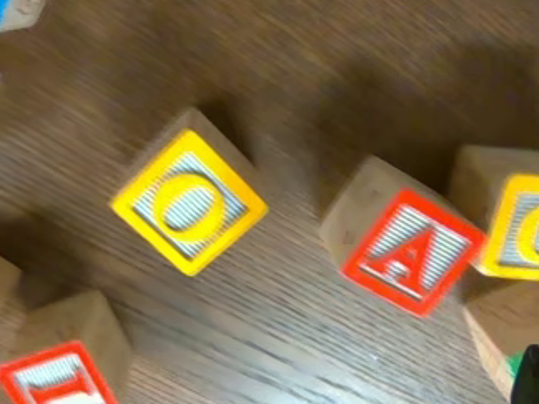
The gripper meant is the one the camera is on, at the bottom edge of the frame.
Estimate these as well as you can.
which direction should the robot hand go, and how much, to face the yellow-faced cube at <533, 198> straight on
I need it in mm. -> Needs 85 mm to the right and 10 mm up to point at the yellow-faced cube at <533, 198>.
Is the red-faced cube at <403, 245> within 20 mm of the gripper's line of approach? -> no
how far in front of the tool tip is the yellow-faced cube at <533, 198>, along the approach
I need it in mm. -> Approx. 56 mm.
